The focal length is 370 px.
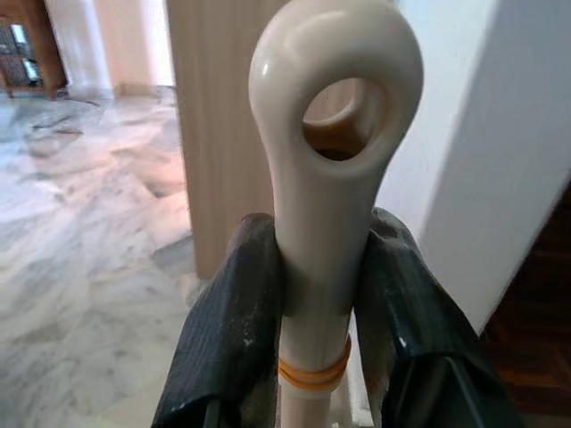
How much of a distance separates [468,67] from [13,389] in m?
1.108

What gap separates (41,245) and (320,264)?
4.822ft

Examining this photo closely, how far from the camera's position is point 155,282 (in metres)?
1.144

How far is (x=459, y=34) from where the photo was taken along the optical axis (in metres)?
0.395

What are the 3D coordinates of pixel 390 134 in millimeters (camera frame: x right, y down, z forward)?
(19, -15, 67)

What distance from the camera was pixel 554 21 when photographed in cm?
30.0

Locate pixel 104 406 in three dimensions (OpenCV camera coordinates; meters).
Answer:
(-0.418, 0.437, 0.826)

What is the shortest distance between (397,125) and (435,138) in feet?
1.366

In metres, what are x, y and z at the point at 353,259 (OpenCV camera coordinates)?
(0.014, 0.010, 0.078)

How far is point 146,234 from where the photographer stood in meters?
1.348

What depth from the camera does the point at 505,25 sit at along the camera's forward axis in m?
0.307

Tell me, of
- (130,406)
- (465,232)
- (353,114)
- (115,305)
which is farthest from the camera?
(115,305)

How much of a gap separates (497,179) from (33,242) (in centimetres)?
143.2

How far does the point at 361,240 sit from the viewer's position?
0.254ft

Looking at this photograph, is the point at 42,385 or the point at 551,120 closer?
the point at 551,120

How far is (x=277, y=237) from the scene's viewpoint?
8.0 centimetres

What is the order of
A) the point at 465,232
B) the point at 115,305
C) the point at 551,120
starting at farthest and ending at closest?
1. the point at 115,305
2. the point at 465,232
3. the point at 551,120

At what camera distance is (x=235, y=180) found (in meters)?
0.946

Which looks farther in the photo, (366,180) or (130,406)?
(130,406)

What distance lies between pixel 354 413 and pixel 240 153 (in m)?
0.640

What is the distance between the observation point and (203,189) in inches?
38.12

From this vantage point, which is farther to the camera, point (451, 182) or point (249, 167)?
point (249, 167)
